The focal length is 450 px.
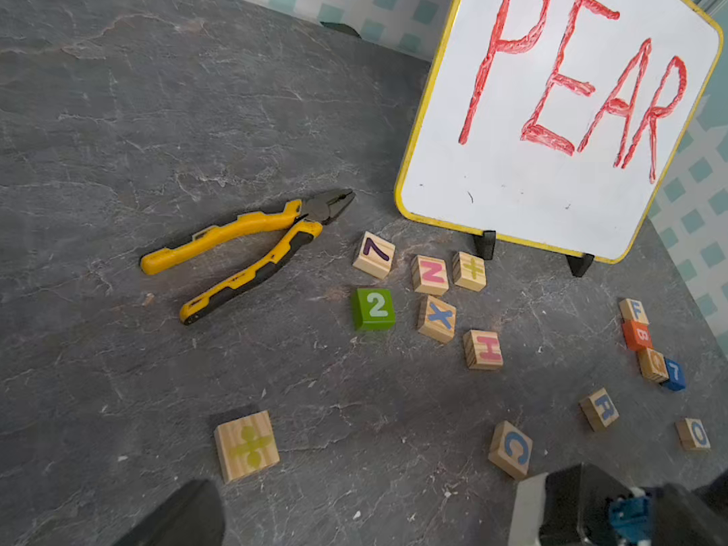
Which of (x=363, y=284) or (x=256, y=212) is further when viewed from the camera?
(x=363, y=284)

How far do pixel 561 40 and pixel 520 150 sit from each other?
100 millimetres

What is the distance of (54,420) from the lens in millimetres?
269

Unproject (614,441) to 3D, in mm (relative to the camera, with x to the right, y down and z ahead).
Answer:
(252, 157, 424)

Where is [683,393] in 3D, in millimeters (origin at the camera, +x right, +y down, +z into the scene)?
(395, 139, 509)

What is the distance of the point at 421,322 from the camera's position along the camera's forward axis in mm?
388

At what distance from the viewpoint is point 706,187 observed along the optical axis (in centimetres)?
65.1

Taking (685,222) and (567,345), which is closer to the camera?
(567,345)

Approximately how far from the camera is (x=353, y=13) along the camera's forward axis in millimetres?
584

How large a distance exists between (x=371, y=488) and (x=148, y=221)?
0.761 feet

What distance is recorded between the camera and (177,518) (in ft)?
0.308

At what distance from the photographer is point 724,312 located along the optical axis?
2.054 feet

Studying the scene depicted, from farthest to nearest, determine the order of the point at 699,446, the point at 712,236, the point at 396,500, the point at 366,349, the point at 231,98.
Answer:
the point at 712,236 → the point at 699,446 → the point at 231,98 → the point at 366,349 → the point at 396,500

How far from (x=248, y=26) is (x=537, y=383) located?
0.449 metres

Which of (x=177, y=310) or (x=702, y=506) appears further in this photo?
(x=177, y=310)

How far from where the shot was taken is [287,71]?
478mm

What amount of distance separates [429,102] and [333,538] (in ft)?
1.010

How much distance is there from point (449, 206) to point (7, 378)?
1.069ft

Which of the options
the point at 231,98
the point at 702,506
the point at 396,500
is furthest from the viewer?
the point at 231,98

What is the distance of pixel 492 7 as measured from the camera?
0.355 meters

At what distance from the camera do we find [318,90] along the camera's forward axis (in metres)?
0.485

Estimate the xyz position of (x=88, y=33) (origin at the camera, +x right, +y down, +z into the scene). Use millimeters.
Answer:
(-219, -183, 397)

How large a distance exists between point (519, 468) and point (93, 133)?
39.8cm
